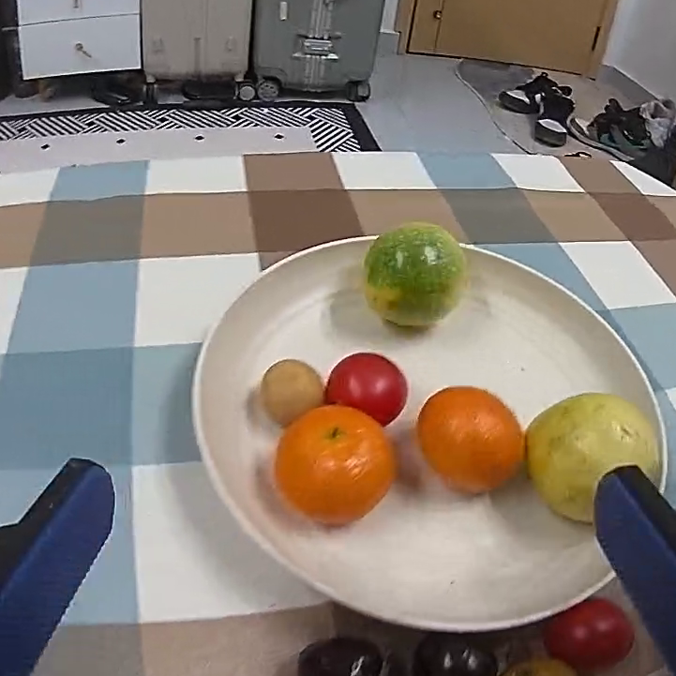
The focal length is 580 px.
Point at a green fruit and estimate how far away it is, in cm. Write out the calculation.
Location: (416, 262)
Opposite edges: (415, 222), (415, 327)
Size in pixels = 327 − 222 = 105 px
True size ≈ 5.9 cm
Distance = focal length × true size ÷ size in pixels = 580 × 5.9 ÷ 105 = 32.6 cm
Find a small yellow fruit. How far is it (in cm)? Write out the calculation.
Location: (292, 389)
Opposite edges: (262, 406), (317, 373)
Size in pixels = √((317 − 262)² + (406 − 373)²) = 64 px
True size ≈ 3.1 cm
Distance = focal length × true size ÷ size in pixels = 580 × 3.1 ÷ 64 = 28.1 cm
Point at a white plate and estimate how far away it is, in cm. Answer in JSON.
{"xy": [438, 559], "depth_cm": 24.7}
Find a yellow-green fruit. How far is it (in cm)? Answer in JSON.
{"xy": [589, 436], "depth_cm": 24.0}
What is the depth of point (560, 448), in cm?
24.5
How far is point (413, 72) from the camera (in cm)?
238.5
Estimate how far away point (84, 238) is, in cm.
37.9
